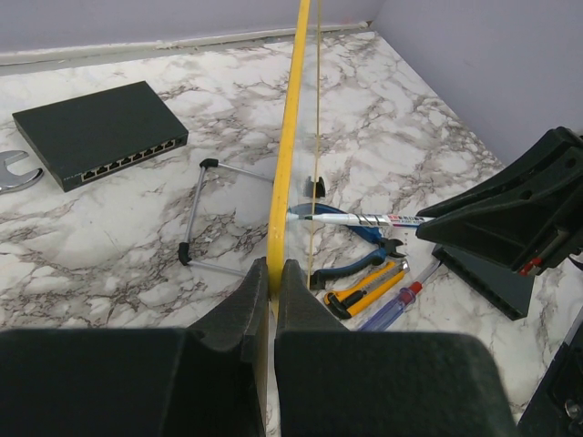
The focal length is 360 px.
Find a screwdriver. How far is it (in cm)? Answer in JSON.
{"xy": [389, 313], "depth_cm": 44.2}
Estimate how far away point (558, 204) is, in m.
0.247
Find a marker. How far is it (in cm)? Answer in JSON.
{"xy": [371, 220], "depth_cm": 28.9}
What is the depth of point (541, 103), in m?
0.687
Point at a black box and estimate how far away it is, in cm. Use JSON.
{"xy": [87, 137], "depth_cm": 40.3}
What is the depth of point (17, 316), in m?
0.314
